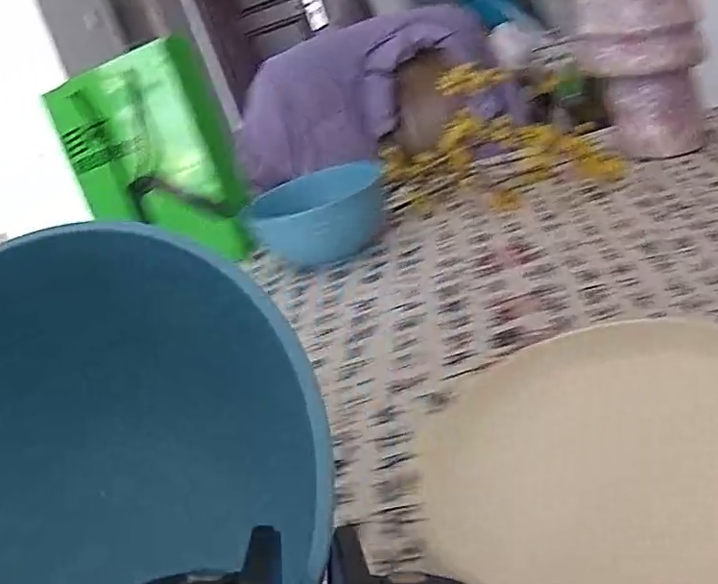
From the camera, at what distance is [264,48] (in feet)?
16.30

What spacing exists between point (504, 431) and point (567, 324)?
0.14m

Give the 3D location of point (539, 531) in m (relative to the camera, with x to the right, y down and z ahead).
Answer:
(0.087, 0.111, 0.316)

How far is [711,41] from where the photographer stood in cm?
129.2

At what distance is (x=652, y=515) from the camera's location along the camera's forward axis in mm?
302

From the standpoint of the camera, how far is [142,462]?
0.615 ft

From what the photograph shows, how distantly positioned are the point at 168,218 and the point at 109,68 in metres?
0.19

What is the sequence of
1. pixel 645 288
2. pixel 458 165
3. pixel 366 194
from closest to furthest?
pixel 645 288
pixel 366 194
pixel 458 165

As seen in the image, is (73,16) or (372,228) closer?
(372,228)

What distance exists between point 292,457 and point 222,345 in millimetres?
32

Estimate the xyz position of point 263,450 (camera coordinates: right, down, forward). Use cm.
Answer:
(-2.3, 3.9, 17.2)

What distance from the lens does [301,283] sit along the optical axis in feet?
2.30

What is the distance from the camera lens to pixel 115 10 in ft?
12.57

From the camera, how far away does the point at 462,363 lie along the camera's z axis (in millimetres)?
479

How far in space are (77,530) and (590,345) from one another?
0.29 meters

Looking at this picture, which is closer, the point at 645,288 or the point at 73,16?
the point at 645,288

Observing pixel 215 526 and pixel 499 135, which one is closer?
pixel 215 526

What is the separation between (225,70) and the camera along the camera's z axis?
504.0cm

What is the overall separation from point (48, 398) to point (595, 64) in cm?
69.9

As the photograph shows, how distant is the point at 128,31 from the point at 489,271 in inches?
156.42

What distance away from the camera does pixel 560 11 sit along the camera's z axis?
2601mm

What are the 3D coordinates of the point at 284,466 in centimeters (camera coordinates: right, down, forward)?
(-1.8, 4.1, 16.6)

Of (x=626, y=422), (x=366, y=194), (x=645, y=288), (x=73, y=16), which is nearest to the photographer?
(x=626, y=422)
